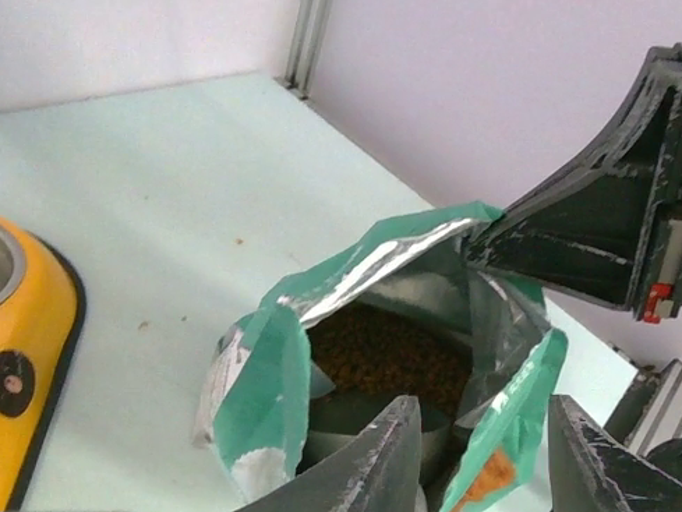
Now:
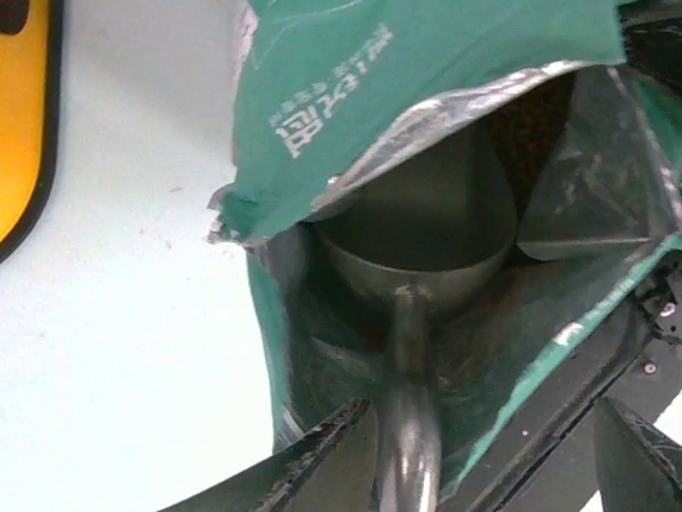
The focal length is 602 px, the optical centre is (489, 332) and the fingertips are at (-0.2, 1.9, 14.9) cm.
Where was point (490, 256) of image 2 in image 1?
[439, 428]
